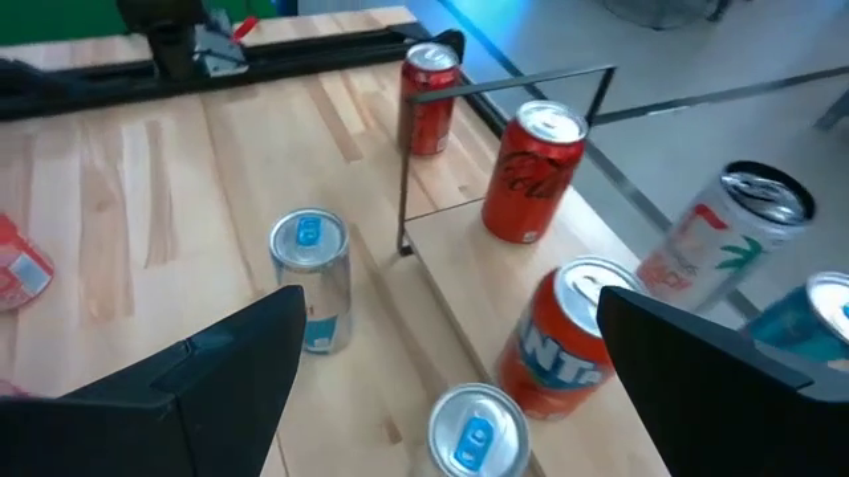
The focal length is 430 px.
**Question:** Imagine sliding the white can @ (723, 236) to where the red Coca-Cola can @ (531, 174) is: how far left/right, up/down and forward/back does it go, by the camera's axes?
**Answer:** left by 0.097 metres, up by 0.048 metres and forward by 0.078 metres

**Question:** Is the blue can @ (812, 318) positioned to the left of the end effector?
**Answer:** no

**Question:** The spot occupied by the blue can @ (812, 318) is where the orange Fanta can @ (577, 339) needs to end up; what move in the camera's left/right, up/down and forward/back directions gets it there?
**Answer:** right by 0.129 metres, up by 0.010 metres and forward by 0.004 metres

